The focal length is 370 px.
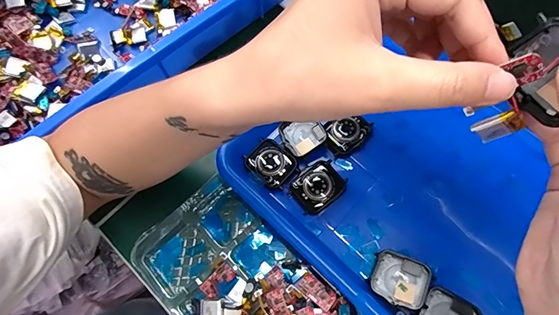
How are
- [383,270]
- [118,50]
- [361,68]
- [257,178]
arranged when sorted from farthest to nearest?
[118,50]
[257,178]
[383,270]
[361,68]

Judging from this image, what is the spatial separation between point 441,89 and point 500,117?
0.05m

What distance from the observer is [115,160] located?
0.850 feet

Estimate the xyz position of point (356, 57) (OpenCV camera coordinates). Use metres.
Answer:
(0.029, -0.037, 0.136)

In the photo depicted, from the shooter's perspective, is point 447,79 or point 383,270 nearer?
point 447,79

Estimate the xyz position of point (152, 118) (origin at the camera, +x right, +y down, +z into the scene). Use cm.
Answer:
(-7.0, -2.2, 21.1)

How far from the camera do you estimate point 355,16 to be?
0.14m

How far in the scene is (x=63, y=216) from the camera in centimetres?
27.1

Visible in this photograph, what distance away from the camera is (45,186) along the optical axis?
260 mm

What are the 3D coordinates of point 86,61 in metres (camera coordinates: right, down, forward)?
(-0.202, -0.102, 0.404)

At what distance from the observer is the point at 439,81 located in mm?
136

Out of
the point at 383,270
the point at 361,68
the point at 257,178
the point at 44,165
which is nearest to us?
the point at 361,68

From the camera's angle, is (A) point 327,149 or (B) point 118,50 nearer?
(A) point 327,149

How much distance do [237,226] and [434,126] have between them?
0.653 ft

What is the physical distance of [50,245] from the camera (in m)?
0.27

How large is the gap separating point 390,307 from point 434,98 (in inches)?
7.87

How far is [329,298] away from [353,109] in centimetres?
19.0

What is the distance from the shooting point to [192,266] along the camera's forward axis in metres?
0.33

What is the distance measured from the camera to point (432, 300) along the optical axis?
0.954 ft

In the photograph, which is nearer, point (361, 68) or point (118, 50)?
point (361, 68)

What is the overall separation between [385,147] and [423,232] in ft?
0.26

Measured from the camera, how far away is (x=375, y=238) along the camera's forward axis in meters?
0.31

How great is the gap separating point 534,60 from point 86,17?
0.46 meters
